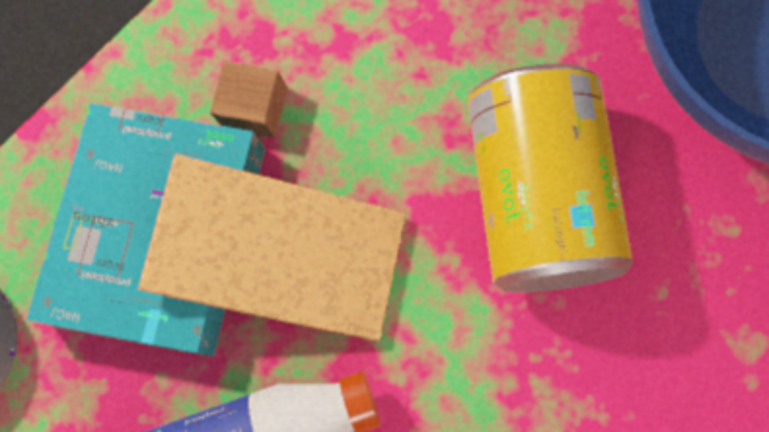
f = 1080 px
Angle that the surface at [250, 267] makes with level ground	23°
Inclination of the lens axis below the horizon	77°
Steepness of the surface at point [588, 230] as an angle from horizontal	21°
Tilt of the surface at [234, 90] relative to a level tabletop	0°
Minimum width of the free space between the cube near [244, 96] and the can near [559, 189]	109 millimetres
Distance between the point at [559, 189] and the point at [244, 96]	188 millimetres
